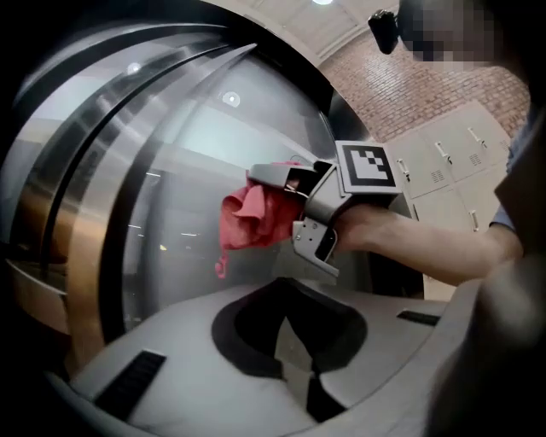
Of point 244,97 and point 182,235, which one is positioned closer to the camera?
point 182,235

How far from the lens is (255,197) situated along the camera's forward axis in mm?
155

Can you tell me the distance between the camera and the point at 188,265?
129mm

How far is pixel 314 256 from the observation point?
11.6 cm

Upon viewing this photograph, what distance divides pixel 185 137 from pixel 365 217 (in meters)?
0.28

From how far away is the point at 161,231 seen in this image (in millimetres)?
120

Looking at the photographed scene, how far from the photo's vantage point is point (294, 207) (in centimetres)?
16.4

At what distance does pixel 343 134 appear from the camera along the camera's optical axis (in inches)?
29.09

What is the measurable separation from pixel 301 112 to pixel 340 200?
682mm

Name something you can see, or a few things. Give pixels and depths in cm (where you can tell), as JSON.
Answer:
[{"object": "lockers", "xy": [447, 163]}, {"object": "cloth", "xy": [252, 218], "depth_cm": 14.7}]

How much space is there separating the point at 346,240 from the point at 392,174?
8.0 cm

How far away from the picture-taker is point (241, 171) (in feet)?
0.72

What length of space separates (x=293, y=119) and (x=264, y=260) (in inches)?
20.52

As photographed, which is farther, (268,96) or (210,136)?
(268,96)

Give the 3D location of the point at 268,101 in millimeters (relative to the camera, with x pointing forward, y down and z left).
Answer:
(382, -422, 41)

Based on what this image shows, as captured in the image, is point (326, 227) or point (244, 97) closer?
point (326, 227)

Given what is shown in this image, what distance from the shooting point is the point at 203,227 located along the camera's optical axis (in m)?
0.16

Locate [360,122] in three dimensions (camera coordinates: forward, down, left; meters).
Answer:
(0.667, -0.624, -0.544)
